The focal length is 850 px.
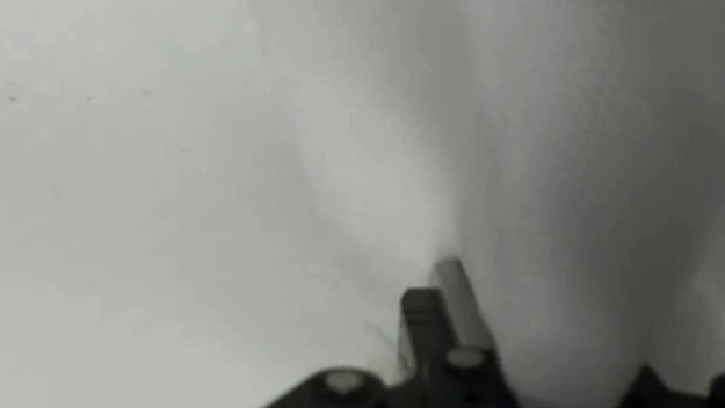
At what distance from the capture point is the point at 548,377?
12.9 centimetres

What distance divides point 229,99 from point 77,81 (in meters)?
0.05

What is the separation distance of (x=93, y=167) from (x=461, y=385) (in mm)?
180

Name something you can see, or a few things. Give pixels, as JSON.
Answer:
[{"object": "towel", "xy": [571, 65]}]

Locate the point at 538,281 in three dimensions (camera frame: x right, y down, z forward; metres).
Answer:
(0.029, 0.013, 0.141)

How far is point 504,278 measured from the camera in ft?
0.48

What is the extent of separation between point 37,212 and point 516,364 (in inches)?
8.03

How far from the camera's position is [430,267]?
0.613 feet

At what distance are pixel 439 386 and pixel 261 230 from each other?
15.7cm

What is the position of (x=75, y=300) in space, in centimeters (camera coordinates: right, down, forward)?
(-10.4, 3.5, 30.4)

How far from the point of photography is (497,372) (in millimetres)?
126

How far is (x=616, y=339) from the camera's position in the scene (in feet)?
0.44

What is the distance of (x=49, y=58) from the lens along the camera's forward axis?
0.811 feet

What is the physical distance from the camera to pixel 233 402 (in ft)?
1.06

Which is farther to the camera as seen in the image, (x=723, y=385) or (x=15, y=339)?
(x=15, y=339)

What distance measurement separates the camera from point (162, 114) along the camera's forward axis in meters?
0.25

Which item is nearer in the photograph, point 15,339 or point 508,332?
point 508,332
